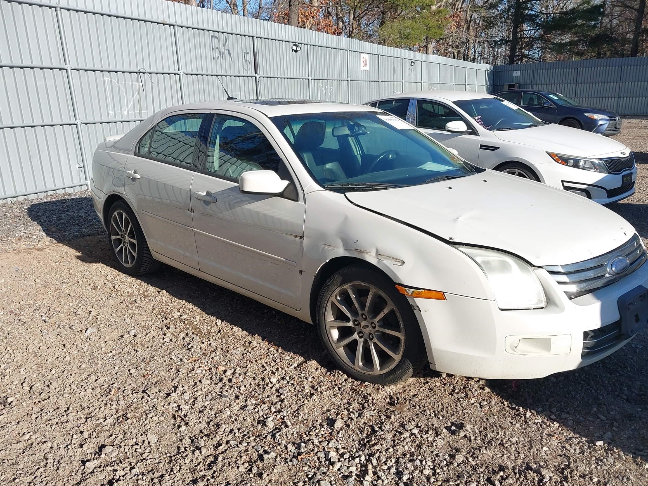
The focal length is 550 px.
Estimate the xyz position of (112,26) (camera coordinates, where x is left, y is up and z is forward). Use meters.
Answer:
(3.66, 3.74, 9.65)

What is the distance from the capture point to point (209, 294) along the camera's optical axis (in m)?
5.03

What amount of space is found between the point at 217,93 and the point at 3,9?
14.9 feet

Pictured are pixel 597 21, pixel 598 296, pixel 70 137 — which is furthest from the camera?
pixel 597 21

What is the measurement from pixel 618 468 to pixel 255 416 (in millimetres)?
1882

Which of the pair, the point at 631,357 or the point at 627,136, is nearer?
the point at 631,357

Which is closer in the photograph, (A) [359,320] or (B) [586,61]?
(A) [359,320]

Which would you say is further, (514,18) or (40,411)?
(514,18)

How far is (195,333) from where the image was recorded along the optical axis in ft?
13.9

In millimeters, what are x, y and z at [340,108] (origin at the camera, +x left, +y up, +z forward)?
(-132, 1103, 4564)

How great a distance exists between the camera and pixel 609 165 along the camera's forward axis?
22.6 feet

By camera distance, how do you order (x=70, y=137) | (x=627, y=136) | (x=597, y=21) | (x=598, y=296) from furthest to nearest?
(x=597, y=21), (x=627, y=136), (x=70, y=137), (x=598, y=296)

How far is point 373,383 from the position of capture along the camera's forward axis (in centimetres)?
338

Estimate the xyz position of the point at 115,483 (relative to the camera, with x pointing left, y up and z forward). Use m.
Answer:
(0.99, -1.14, 2.61)

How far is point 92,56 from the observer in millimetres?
9426

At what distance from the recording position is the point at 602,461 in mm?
2701

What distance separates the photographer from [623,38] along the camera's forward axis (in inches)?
1367

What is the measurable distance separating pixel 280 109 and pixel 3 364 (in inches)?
106

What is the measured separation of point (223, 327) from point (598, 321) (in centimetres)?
265

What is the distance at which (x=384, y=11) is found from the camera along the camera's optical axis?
3094 cm

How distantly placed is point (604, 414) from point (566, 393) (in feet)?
0.83

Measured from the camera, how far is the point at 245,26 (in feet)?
41.5

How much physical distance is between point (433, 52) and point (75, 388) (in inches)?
1513
